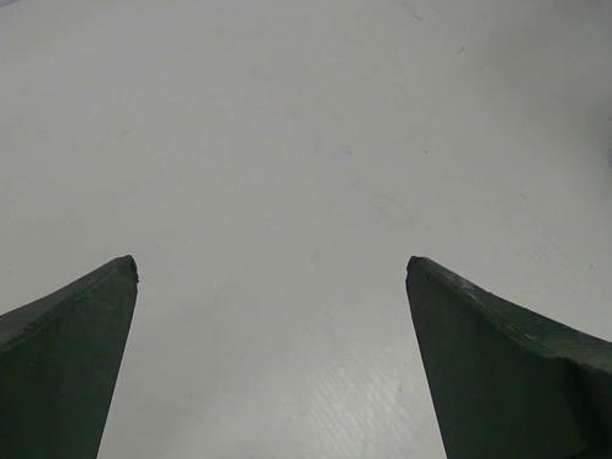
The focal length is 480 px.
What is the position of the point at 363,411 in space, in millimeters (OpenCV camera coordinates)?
(44, 139, 377)

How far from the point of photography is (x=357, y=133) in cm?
49.6

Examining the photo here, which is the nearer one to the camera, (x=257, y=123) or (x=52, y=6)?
(x=257, y=123)

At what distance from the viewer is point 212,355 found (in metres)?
0.386

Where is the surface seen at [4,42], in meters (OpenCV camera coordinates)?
(-0.342, -0.212, 0.517)

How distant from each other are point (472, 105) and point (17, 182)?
0.468 meters

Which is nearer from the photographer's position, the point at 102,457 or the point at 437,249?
the point at 102,457

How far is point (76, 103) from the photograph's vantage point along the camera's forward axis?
1.594 feet

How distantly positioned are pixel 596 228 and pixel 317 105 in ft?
0.965

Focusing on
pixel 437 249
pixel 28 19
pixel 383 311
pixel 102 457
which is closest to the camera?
pixel 102 457

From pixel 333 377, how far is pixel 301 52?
354mm

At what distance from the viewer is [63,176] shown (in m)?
0.446

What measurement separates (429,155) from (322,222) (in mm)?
135

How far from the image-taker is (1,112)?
0.474 m

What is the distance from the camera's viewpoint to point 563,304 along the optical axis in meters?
0.429

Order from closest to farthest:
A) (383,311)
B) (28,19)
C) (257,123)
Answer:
(383,311) → (257,123) → (28,19)

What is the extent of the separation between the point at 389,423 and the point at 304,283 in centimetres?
12.8

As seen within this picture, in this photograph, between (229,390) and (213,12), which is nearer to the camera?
(229,390)

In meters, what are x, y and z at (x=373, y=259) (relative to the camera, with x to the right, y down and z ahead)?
(0.059, 0.026, 0.435)

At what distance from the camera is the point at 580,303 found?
0.431m

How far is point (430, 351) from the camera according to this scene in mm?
131

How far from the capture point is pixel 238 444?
358mm
